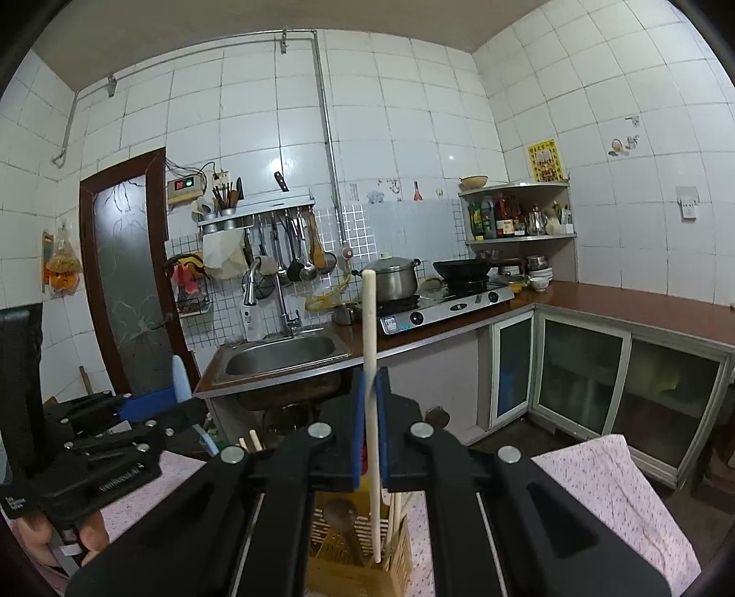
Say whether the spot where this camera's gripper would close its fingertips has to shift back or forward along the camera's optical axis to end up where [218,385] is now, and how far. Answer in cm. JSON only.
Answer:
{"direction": "forward", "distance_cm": 70.9}

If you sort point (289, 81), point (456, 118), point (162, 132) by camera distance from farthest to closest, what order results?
1. point (456, 118)
2. point (289, 81)
3. point (162, 132)

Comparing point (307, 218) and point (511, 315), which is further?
point (307, 218)

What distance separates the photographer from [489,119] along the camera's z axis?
170.6cm

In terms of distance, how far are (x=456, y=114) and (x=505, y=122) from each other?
0.402 metres

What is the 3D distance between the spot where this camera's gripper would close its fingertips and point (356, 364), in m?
0.936

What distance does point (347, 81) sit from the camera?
134.0 centimetres

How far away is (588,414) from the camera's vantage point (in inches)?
38.33

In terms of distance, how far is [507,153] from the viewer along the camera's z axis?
1730mm

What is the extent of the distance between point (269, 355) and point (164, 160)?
1.197 m

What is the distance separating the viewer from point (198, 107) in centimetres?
108.8

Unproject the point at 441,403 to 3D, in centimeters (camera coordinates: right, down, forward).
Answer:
(33.3, 46.3, 119.9)

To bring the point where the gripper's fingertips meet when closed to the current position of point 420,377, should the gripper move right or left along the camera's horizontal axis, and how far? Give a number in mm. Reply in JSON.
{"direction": "right", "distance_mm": 213}

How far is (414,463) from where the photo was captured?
70 mm

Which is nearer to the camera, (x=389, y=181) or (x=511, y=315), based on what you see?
(x=511, y=315)

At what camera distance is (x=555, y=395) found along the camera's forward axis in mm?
1196

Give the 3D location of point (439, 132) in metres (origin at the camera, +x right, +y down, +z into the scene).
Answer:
(0.470, -1.118, 1.581)

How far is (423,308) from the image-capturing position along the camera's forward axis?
1.110 meters

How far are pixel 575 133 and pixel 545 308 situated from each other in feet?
3.704

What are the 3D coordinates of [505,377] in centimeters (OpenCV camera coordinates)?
(67.7, 37.2, 124.8)

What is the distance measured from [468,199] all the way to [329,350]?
131.1 cm

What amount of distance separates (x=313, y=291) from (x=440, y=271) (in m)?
0.647

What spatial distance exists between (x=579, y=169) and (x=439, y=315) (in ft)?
4.306

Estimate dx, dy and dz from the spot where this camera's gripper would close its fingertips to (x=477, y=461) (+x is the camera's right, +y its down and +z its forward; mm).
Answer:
(31, 11, -60)

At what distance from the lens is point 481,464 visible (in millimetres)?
68

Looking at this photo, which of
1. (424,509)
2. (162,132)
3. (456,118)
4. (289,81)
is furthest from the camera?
(456,118)

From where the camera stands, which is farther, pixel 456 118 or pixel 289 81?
pixel 456 118
